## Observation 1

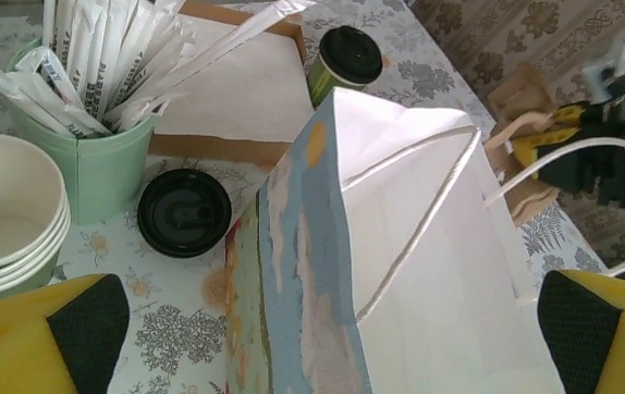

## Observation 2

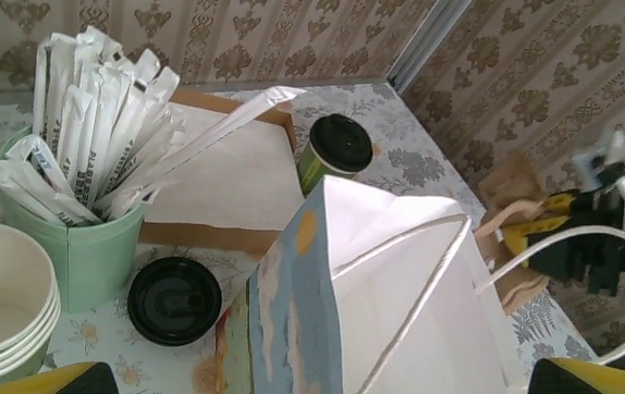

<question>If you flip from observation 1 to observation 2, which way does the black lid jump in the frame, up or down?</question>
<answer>down</answer>
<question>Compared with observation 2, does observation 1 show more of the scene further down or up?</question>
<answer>down</answer>
